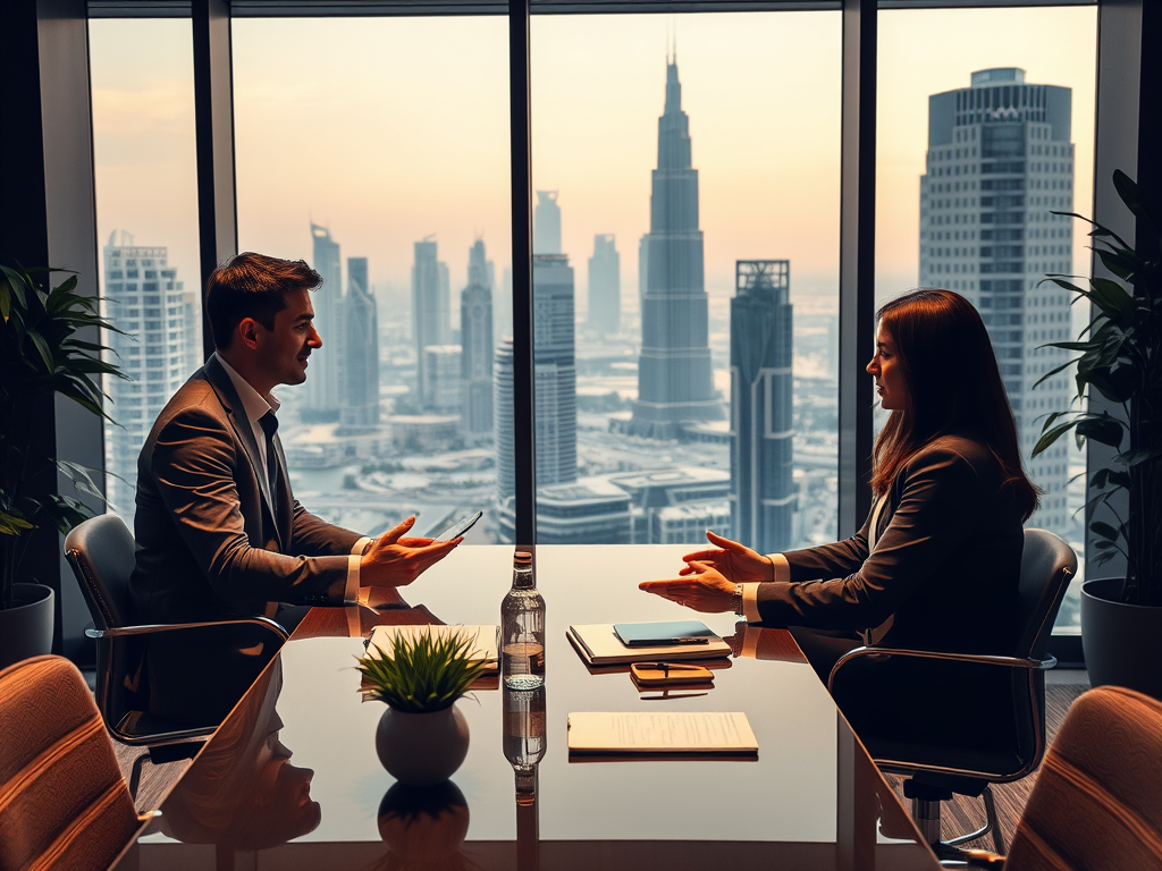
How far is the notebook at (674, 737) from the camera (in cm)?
150.9
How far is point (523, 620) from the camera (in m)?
1.77
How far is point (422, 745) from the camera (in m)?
1.33
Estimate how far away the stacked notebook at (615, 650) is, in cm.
193.8
